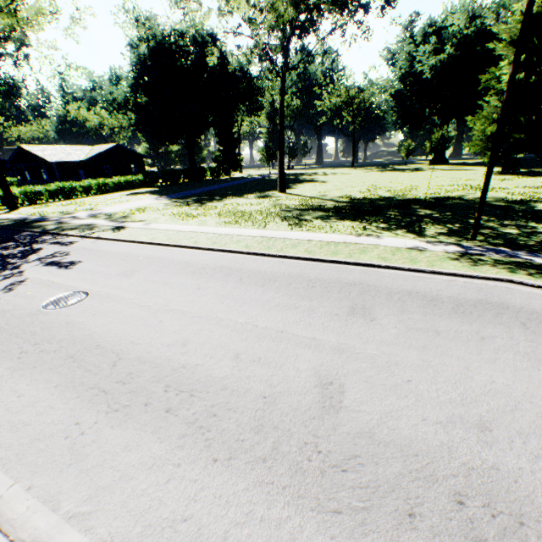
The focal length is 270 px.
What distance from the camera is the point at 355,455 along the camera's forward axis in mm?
3453

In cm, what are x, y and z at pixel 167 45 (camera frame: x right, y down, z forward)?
(-1395, -3035, 3644)

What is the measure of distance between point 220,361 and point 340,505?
2.93 meters

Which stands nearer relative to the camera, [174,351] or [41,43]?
[174,351]

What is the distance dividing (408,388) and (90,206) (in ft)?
102

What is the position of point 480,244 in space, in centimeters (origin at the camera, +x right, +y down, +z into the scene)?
(787, -100, 1017)

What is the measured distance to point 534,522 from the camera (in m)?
2.73

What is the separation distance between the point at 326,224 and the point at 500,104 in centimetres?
3708

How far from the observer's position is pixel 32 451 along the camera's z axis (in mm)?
3732

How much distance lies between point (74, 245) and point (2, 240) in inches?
225

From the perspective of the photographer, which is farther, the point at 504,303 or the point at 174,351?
the point at 504,303

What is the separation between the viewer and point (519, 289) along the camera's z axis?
23.4 feet

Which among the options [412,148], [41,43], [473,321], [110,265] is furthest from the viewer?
[412,148]

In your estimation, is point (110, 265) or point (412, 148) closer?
point (110, 265)

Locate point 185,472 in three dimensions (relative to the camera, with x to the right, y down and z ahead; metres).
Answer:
(-1.06, 2.51, 3.37)

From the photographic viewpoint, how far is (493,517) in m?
2.79

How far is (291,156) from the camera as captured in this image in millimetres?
70750

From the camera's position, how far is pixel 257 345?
5.54 m

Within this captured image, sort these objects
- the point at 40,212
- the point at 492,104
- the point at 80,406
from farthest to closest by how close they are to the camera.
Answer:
the point at 492,104
the point at 40,212
the point at 80,406

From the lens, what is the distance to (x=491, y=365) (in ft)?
15.4

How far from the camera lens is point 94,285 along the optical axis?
877 centimetres

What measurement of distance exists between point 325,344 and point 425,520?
115 inches

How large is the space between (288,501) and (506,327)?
5.58 meters
